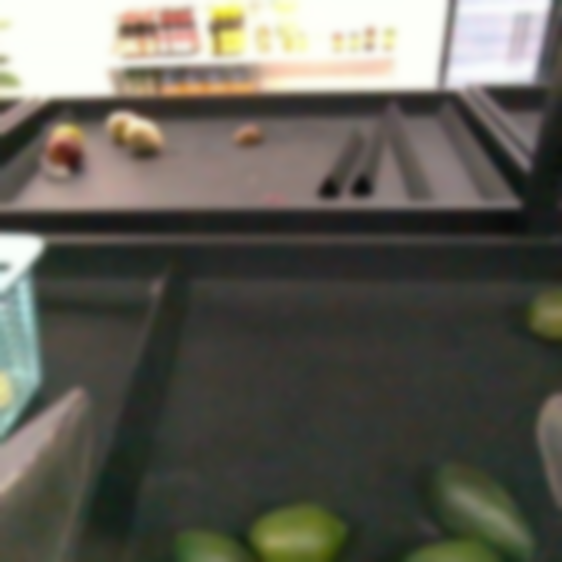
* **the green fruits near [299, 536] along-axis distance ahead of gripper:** 8.7 in
